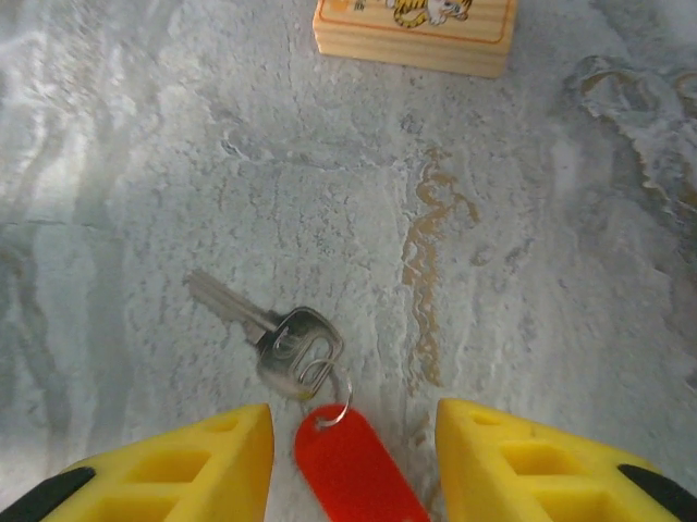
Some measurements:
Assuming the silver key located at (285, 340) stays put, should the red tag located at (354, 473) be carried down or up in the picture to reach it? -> Up.
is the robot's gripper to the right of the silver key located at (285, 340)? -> Yes.
